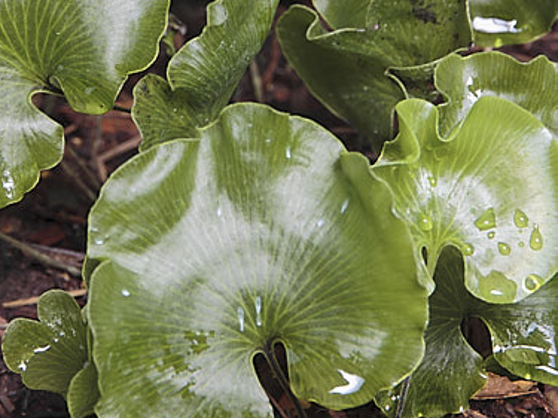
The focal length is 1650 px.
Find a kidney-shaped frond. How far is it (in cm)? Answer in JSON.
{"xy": [246, 283], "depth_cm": 37.6}
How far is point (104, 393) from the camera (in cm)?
36.4
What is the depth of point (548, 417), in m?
0.416
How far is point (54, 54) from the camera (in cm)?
40.9
